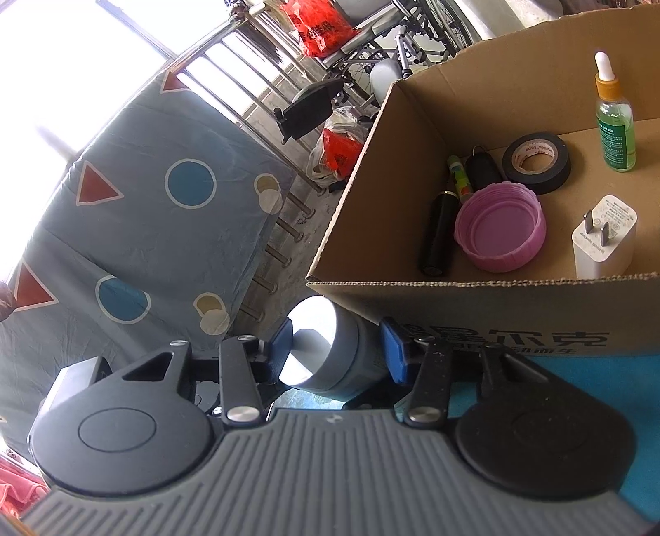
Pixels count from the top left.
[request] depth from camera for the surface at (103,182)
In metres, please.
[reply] 0.932 metres, roughly.
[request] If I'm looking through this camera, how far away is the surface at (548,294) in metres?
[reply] Around 0.094 metres.
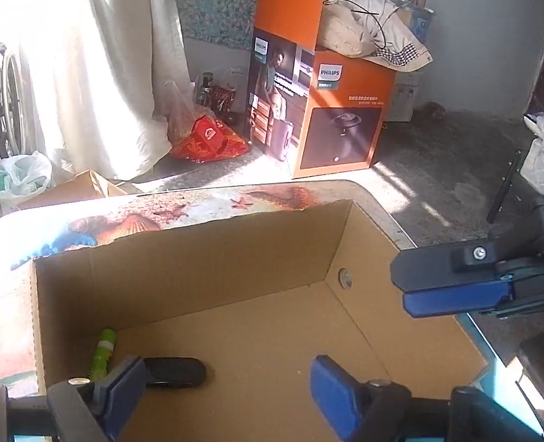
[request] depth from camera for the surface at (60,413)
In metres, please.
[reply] 0.073 metres, roughly.
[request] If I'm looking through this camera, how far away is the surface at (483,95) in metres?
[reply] Around 2.744 metres.
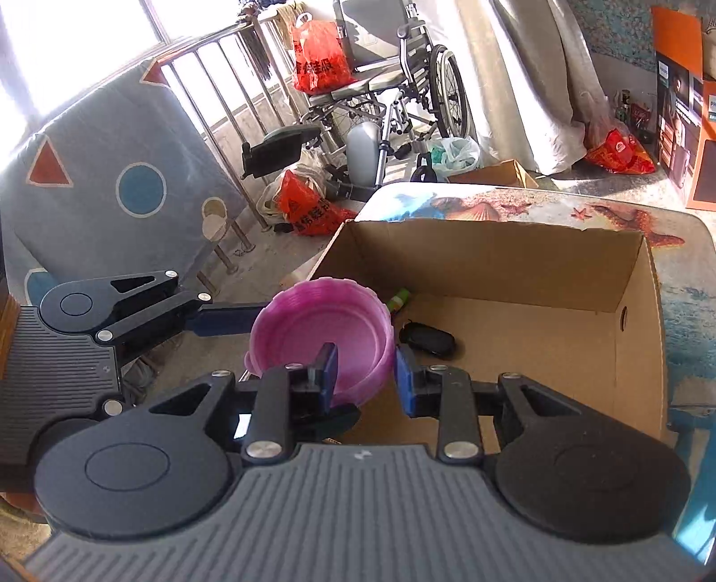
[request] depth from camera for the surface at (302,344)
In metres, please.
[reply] 0.162 metres, roughly.
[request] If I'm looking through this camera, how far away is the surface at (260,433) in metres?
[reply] Around 0.062 metres.
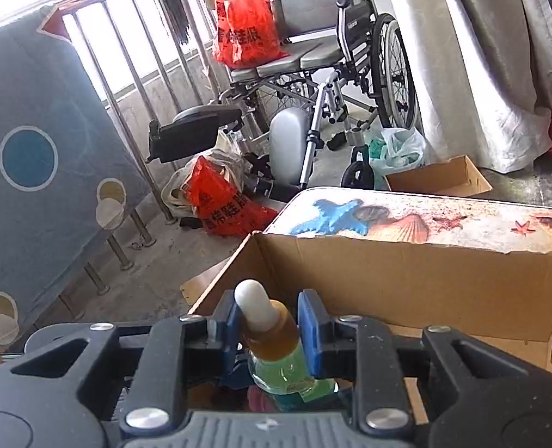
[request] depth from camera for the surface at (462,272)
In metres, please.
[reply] 0.328 metres, roughly.
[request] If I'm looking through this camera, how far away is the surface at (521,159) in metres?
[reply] Around 1.179 metres.
